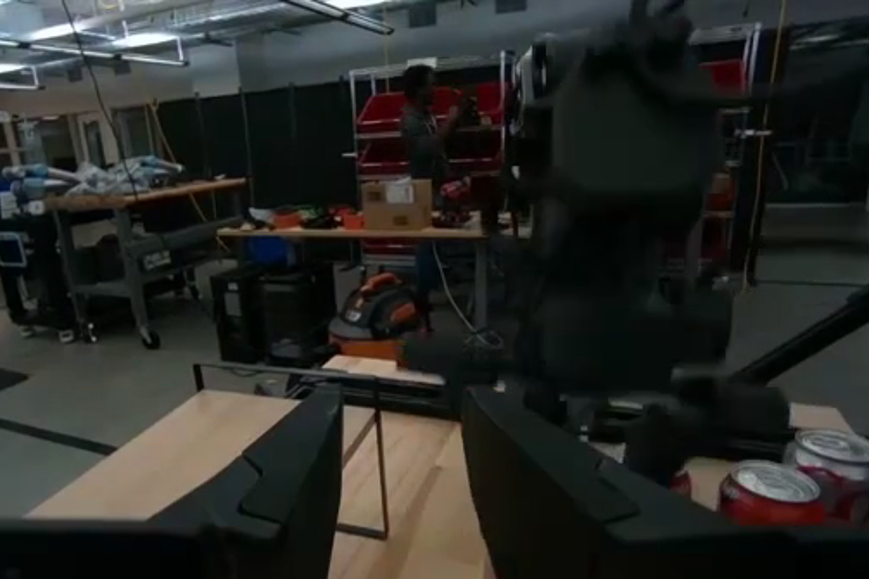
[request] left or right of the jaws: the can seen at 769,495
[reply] right
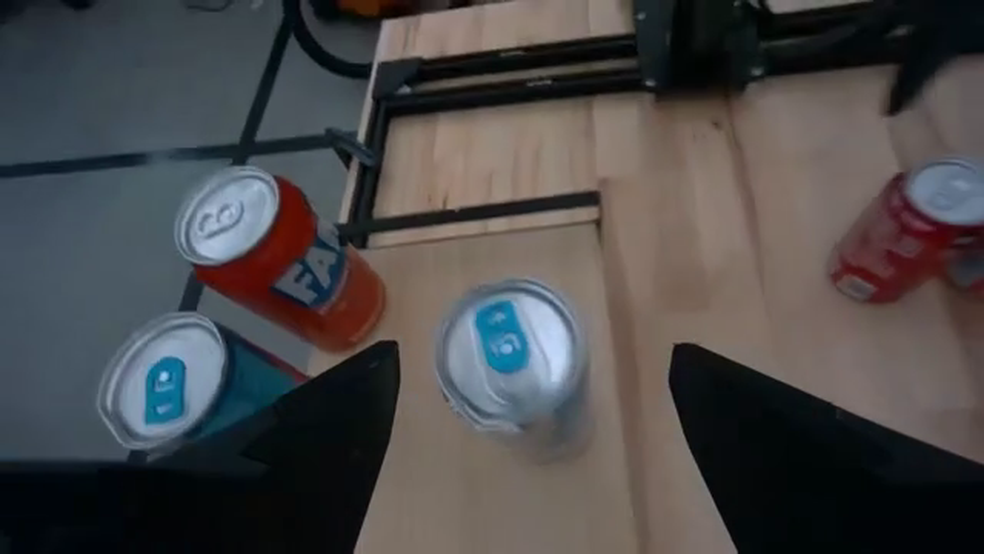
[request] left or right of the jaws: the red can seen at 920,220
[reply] right
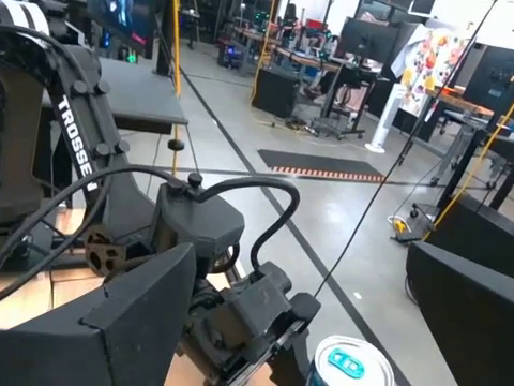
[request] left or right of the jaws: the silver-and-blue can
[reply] right
